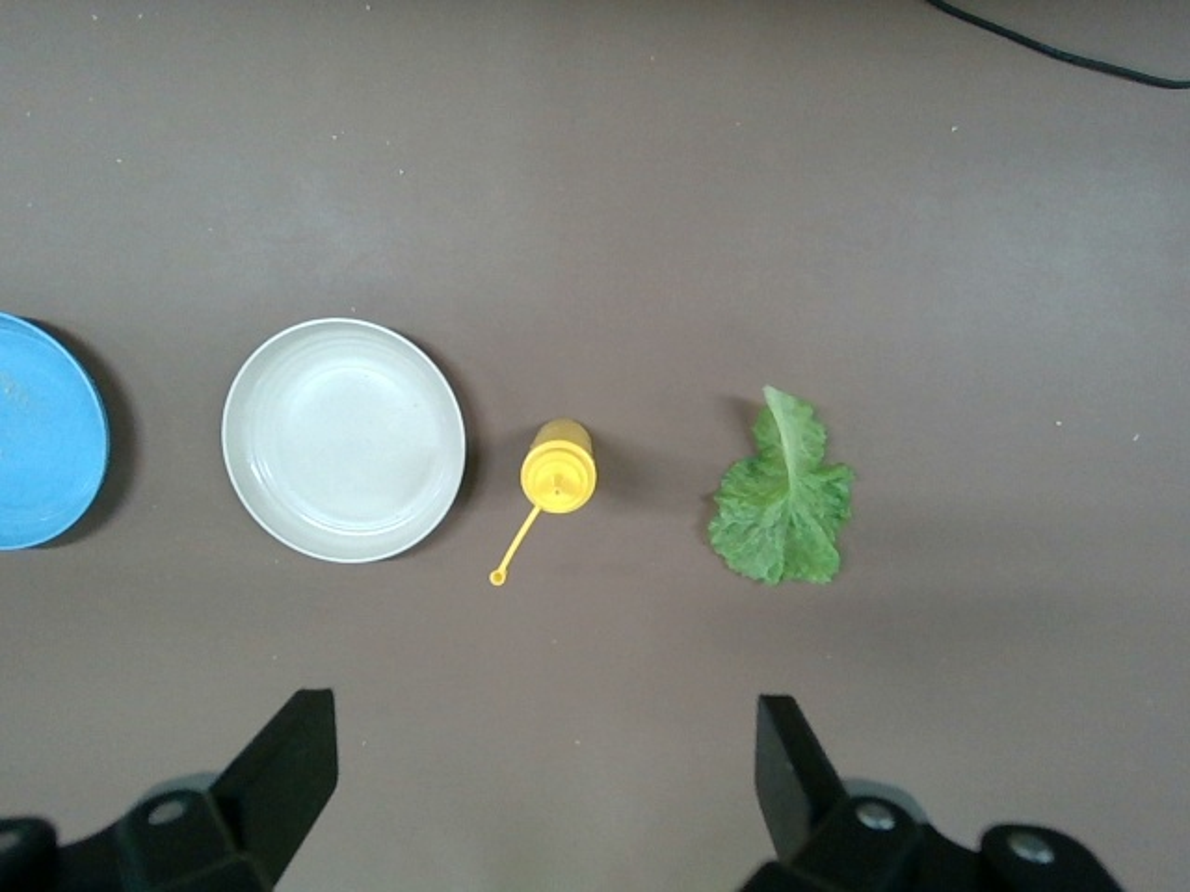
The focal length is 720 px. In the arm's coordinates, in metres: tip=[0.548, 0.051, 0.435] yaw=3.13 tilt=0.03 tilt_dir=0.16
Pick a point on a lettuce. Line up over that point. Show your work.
Lettuce: pixel (783, 504)
Where the gripper would land: (593, 488)
Gap right in the picture ≈ 0.147 m
Gap up in the picture ≈ -0.037 m
Picture right, in the arm's axes = (cos(yaw), sin(yaw)) = (cos(3.13), sin(3.13)) = (-1.000, 0.012)
Picture up, in the arm's axes = (-sin(yaw), cos(yaw)) = (-0.012, -1.000)
Move = gap right * picture right + gap up * picture up = 0.147 * (-1.000, 0.012) + (-0.037) * (-0.012, -1.000) = (-0.147, 0.039) m
New position = tip + move = (0.548, 0.051) + (-0.147, 0.039) = (0.401, 0.090) m
Distance to move = sqrt((-0.147)^2 + 0.039^2) = 0.152 m
Lined up to begin with (within 0.02 m)? 0.152 >= 0.02, so no
